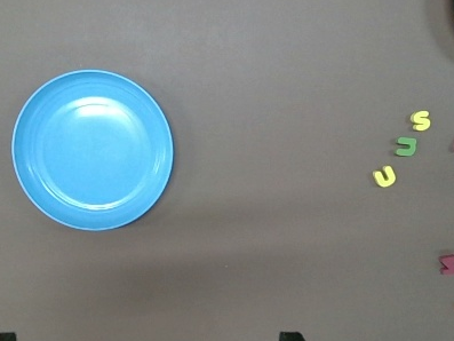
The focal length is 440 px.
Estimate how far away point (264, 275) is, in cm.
59.0
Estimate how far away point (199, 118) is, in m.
0.562
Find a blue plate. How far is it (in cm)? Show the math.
Location: (92, 149)
Edges: (12, 150), (173, 150)
Span in the image = 173 − 12 = 161 px
Real span ≈ 19.9 cm
Depth = focal length × real span / span in the image = 440 × 19.9 / 161 = 54.4 cm
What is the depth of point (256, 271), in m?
0.589
